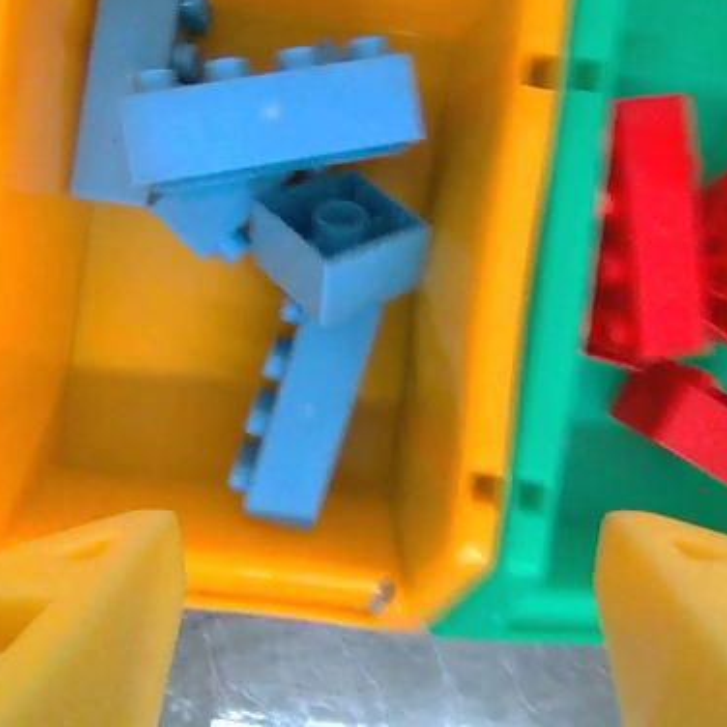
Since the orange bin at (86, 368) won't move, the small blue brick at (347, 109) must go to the left in the image to meet it.
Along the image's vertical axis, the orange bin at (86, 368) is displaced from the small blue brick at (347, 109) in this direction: down.
